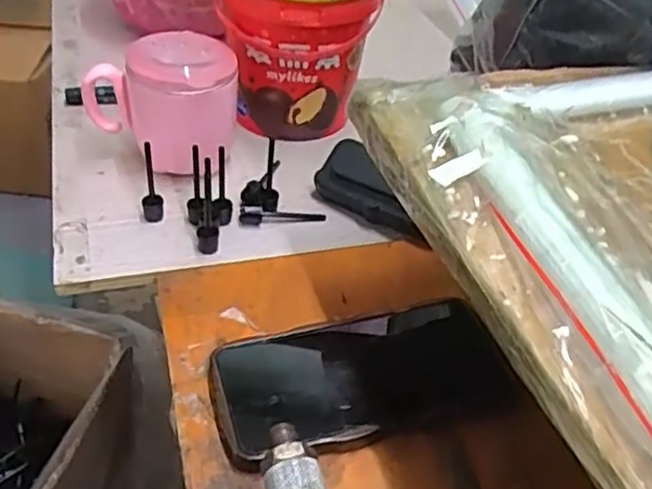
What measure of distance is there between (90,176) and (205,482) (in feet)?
0.898

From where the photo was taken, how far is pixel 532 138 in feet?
1.067

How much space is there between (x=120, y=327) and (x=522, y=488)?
1.820 ft

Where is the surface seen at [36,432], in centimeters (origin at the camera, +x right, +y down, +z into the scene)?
(-37.7, 24.5, 89.3)

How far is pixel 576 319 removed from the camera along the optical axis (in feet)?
0.798

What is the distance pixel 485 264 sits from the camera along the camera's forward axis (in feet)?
0.909

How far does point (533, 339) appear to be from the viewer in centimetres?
24.8

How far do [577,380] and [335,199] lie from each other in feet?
0.987

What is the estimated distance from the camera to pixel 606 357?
22.9 centimetres

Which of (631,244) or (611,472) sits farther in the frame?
(631,244)

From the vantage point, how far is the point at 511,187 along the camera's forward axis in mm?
293

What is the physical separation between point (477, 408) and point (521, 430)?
1.01 inches

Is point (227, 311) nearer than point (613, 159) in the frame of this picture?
No

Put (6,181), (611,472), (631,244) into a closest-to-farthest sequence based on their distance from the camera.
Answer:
(611,472) < (631,244) < (6,181)

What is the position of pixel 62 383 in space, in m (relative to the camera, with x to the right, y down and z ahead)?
(-0.340, 0.179, 0.887)

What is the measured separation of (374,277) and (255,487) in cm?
16.7

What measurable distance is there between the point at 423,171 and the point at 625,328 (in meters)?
0.120

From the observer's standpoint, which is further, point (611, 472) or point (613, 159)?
point (613, 159)

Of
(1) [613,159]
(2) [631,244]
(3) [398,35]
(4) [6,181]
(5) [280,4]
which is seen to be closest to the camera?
(2) [631,244]

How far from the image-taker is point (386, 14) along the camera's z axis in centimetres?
82.2

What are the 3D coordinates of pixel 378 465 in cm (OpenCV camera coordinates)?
(2.7, 11.5, 35.9)

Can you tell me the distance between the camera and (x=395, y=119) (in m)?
0.349

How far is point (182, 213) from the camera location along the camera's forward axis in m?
0.506
